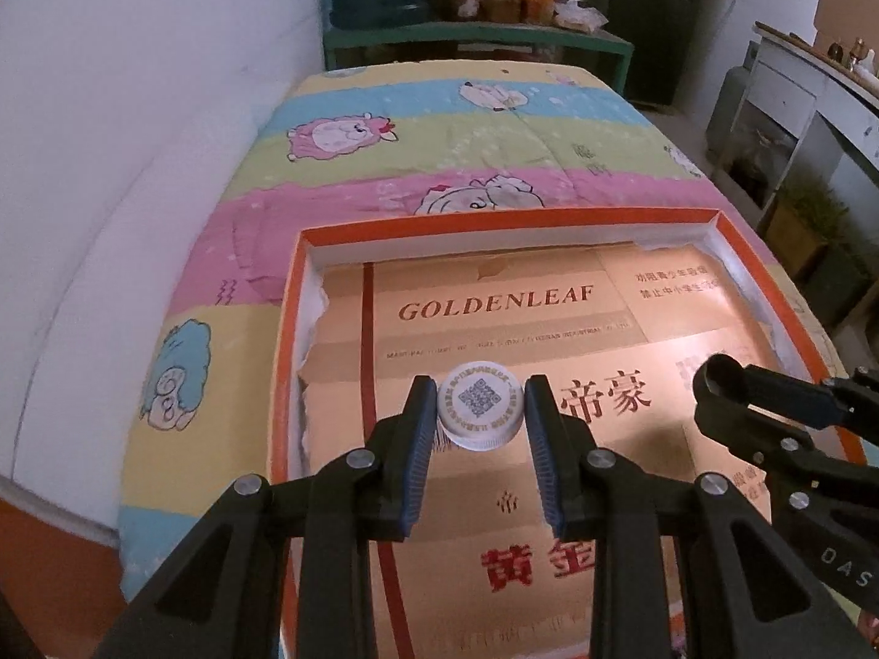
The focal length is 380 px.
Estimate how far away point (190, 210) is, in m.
0.23
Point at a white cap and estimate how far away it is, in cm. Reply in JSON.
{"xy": [481, 398], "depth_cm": 11.7}
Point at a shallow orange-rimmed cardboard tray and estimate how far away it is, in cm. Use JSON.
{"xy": [608, 301], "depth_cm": 21.8}
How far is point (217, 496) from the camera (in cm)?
12.6
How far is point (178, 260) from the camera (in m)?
0.22
